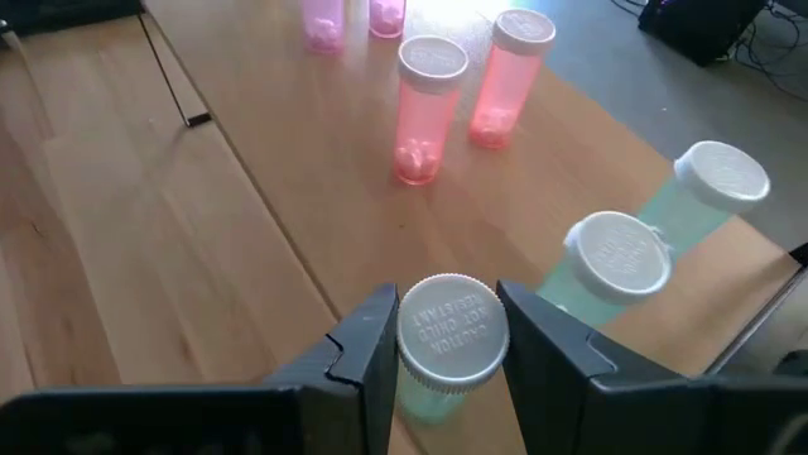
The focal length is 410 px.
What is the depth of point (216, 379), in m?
0.271
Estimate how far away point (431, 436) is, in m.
0.136
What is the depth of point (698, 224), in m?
0.141
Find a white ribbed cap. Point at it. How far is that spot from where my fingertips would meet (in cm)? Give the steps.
Where the fingertips would meet: pixel (452, 297), depth ≈ 10.9 cm
White ribbed cap: pixel (619, 257), depth ≈ 10.8 cm
Forward = object depth - fingertip depth = 10.8 - 10.9 = -0.1 cm
Right of the fingertips ≈ 4.4 cm
Down from the fingertips ≈ -1.1 cm
Straight-line distance = √(forward² + right² + down²) = √((-0.1)² + 4.4² + (-1.1)²) = 4.5 cm
